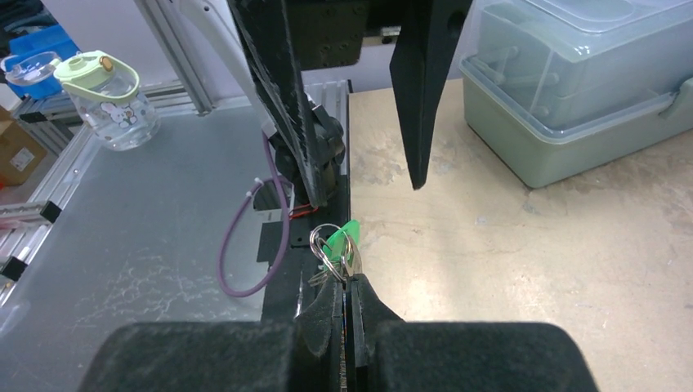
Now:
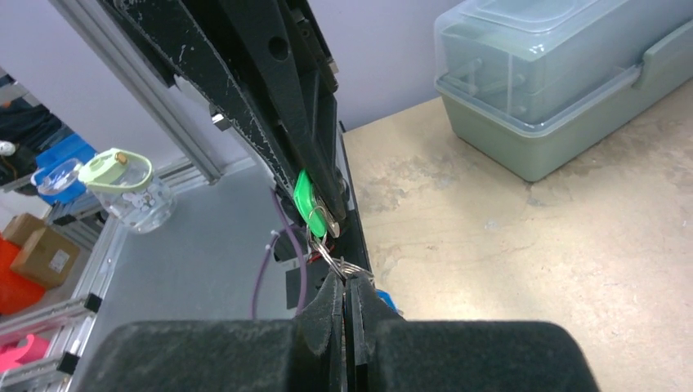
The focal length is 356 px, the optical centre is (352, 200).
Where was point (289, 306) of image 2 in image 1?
[260, 259]
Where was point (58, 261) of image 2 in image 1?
[21, 159]
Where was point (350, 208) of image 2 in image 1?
[342, 173]
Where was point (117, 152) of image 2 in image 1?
[102, 55]
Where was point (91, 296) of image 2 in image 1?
[49, 204]
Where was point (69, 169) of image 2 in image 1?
[44, 62]
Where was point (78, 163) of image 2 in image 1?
[56, 58]
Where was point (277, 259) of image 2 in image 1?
[254, 207]
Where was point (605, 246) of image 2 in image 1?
[589, 267]
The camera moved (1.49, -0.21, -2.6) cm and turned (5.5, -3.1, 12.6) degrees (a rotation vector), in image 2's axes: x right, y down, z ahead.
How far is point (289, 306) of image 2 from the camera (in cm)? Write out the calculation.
In image 1: (260, 259)
Lens distortion: small
With the camera's turn undone = (260, 259) rotated by (-5.5, 3.1, -12.6) degrees = (297, 311)
Parallax in x = 297 - 289 = 8 px, too small to triangulate
Estimated depth: about 51.6 cm
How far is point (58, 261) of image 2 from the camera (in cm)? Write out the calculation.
In image 1: (21, 159)
Lens distortion: small
With the camera's turn undone = (21, 159) rotated by (-5.5, 3.1, -12.6) degrees = (57, 262)
Parallax in x = 57 - 58 = -1 px, too small to triangulate
Estimated depth: about 222.5 cm
